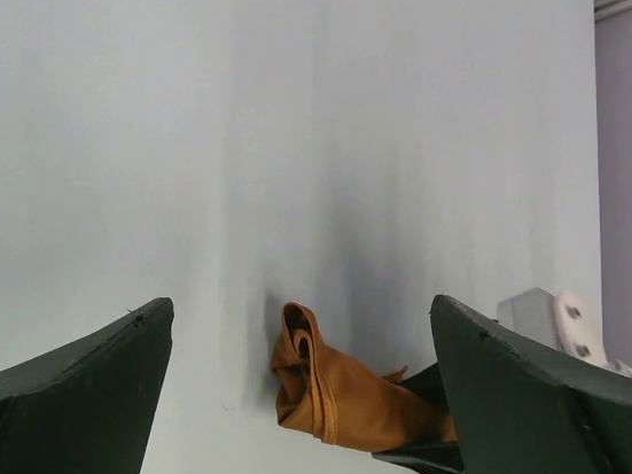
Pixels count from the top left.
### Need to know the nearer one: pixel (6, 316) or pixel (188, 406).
Pixel (6, 316).

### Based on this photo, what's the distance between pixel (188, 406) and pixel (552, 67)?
Around 618 millimetres.

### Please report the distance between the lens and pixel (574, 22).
Around 668 millimetres.

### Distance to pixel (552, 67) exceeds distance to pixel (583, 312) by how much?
Around 397 millimetres.

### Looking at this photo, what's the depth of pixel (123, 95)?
Around 231 millimetres.

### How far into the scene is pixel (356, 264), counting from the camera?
Around 338 millimetres.

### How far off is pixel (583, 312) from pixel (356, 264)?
Around 161 millimetres.

